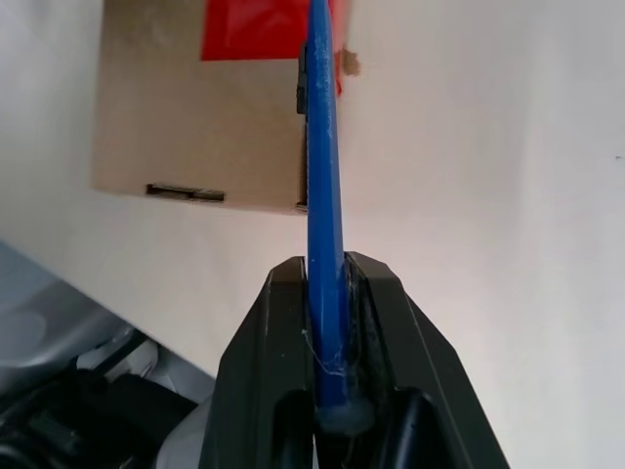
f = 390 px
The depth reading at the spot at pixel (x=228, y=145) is 15 centimetres.
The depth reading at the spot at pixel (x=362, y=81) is 20 centimetres.
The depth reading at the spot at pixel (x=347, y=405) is 6 centimetres.
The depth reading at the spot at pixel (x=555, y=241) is 18 centimetres.
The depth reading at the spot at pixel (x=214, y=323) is 22 centimetres.
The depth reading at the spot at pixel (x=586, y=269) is 18 centimetres.
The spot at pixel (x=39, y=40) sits 25 centimetres from the camera.
